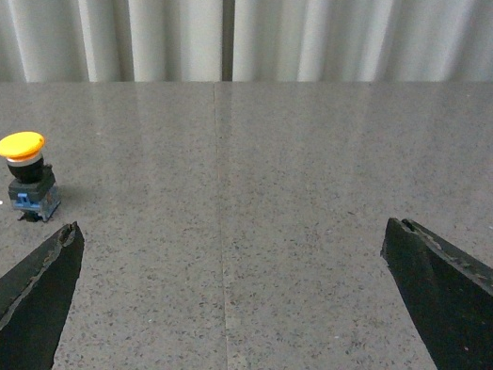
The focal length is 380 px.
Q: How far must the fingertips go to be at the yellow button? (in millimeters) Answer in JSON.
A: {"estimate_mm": 266}
